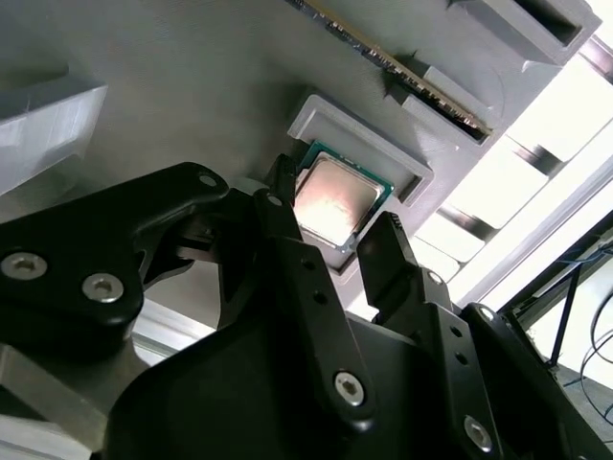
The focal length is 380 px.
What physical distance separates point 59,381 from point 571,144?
0.191 metres

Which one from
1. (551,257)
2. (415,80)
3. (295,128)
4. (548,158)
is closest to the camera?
(415,80)

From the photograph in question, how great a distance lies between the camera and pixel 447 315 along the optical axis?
98 mm

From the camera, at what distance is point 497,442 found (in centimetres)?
6.7

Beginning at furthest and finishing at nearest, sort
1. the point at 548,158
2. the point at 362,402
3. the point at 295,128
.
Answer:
the point at 548,158, the point at 295,128, the point at 362,402

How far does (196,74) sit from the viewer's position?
14.1 cm

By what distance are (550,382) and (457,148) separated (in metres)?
0.093

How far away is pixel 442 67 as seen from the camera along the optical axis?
138mm

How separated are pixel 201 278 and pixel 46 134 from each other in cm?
9.2

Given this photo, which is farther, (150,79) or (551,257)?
(551,257)

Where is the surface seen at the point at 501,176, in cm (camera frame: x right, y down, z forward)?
(8.6, -2.3, 16.7)

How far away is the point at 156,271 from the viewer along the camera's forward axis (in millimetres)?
109

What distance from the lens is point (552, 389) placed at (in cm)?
9.0

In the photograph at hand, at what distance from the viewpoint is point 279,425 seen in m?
0.060

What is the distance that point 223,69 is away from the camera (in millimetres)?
140

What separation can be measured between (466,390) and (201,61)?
0.439 feet

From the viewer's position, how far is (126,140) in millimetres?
155

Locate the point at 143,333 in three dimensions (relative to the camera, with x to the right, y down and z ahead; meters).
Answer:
(-0.095, 0.061, 0.220)

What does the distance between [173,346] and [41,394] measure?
174 millimetres

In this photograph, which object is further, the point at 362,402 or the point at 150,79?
the point at 150,79

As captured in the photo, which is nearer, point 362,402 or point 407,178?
point 362,402

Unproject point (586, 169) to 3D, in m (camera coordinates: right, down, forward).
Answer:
(0.124, -0.026, 0.165)

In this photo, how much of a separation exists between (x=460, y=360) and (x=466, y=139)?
3.02 inches
